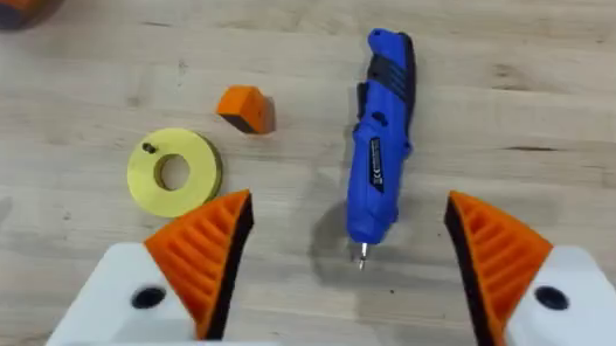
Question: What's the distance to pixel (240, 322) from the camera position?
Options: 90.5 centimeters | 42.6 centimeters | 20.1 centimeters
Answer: 42.6 centimeters

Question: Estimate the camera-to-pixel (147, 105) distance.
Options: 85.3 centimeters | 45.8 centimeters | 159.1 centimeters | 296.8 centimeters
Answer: 45.8 centimeters

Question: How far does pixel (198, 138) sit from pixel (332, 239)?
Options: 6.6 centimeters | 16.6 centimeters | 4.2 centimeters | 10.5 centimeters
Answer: 16.6 centimeters

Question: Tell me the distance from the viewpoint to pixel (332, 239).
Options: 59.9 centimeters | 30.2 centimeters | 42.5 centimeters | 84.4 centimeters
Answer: 42.5 centimeters

